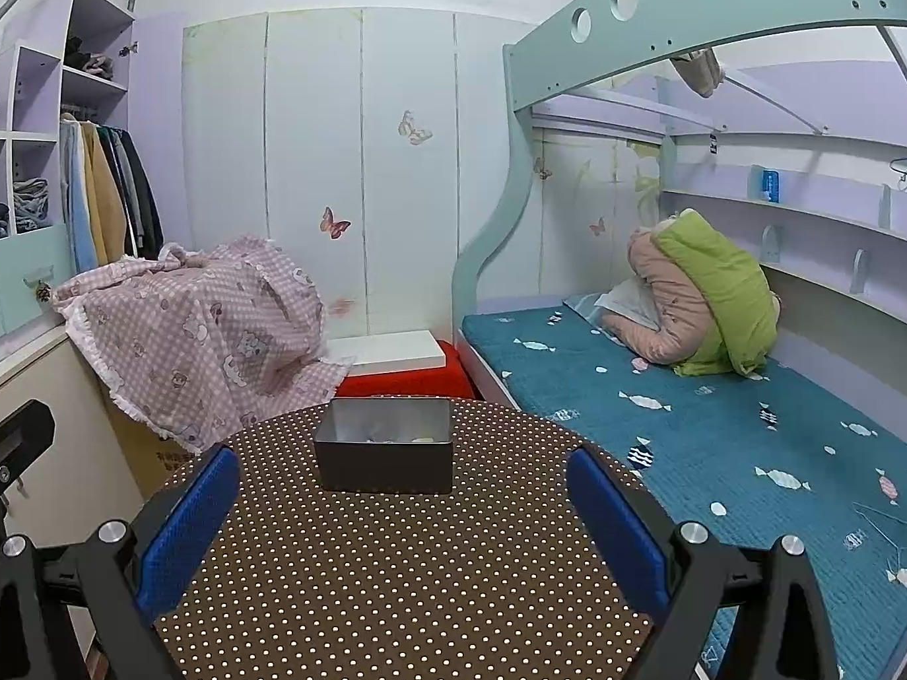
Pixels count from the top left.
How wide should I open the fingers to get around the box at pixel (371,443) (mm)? Roughly 138 millimeters
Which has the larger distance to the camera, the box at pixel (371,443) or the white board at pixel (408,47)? The white board
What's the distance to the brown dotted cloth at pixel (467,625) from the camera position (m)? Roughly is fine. Roughly 0.25 meters
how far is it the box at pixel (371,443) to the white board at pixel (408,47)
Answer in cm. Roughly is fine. Roughly 164 centimeters
